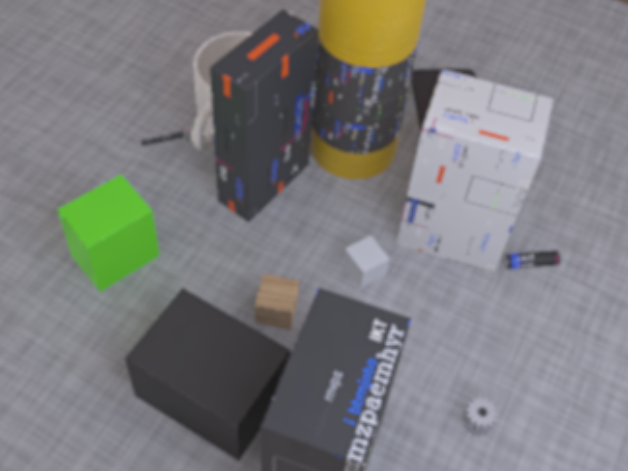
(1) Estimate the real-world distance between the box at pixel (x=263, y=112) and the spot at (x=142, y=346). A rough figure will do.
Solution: 210 millimetres
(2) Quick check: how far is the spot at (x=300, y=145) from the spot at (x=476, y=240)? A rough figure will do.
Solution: 184 millimetres
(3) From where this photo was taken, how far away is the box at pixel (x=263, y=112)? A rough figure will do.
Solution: 717 millimetres
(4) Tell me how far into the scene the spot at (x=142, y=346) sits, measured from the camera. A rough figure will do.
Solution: 669 millimetres
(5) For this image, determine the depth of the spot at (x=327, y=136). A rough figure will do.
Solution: 818 millimetres
